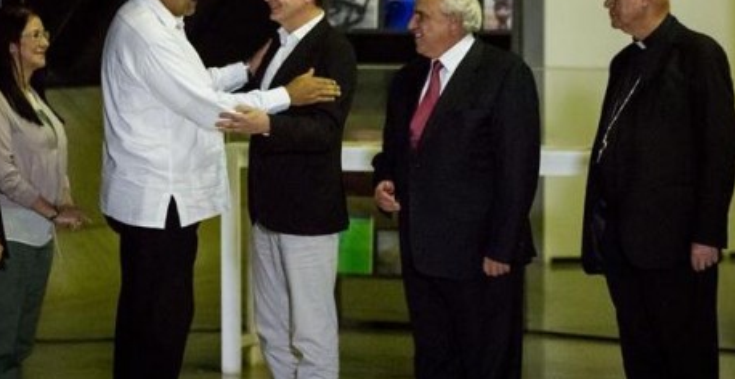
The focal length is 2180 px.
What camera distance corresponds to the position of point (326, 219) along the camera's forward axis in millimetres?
6675

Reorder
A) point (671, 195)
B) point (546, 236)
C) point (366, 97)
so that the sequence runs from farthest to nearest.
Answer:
1. point (546, 236)
2. point (366, 97)
3. point (671, 195)

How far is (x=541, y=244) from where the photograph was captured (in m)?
12.1

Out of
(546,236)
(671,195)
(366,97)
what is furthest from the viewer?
(546,236)

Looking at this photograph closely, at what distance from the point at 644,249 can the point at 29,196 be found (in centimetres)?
189

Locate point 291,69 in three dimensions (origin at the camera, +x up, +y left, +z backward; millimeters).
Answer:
(367, 234, -6694)

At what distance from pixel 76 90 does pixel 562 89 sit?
3.75m

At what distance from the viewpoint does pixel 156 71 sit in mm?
6377

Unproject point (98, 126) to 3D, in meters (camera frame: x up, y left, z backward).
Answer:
(0.35, 1.51, -12.21)

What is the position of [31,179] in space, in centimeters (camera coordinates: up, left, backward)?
(3, 105, -683)

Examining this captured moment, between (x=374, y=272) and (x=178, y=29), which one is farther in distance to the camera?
(x=374, y=272)

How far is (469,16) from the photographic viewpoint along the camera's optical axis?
21.4 ft

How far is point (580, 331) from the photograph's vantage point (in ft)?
33.1

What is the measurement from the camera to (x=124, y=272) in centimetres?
658

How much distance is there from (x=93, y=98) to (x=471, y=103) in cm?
618

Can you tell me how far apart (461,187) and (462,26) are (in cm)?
49

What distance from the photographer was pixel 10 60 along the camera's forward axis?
22.3ft

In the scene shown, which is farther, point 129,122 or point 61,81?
point 61,81

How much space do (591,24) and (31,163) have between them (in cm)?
565

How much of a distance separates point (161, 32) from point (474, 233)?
43.2 inches

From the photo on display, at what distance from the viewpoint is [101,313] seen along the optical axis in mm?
10648

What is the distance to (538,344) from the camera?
32.0ft

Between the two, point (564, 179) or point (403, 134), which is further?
point (564, 179)
